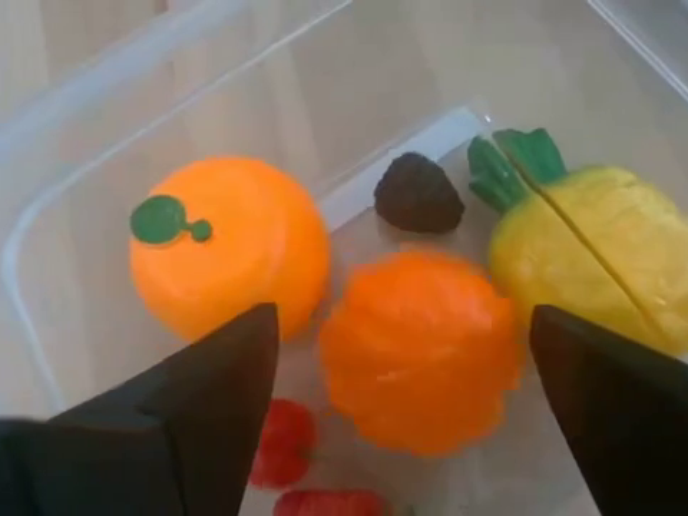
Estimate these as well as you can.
**Question:** If the picture were rotated 90 degrees to the right, would the yellow pineapple sit below or above the ridged orange fruit at (419,351)? Answer in JSON.
**Answer:** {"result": "below"}

**Question:** Which direction, right or left, in the image should the green leaf be carried to place it onto the yellow pineapple? Answer in JSON.
**Answer:** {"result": "right"}

**Question:** If you extend the line from the ridged orange fruit at (419,351) through the green leaf beyond the green leaf, does it keep heading right or left horizontally? Answer in JSON.
**Answer:** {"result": "left"}

**Question:** If objects were handed over in order from the top of the image to the bottom, which of the green leaf or the ridged orange fruit at (419,351) would be handed over first? Answer in JSON.
**Answer:** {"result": "the green leaf"}

**Question:** Cutting away the image from the top down, is the green leaf gone before the ridged orange fruit at (419,351)? Answer in JSON.
**Answer:** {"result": "yes"}

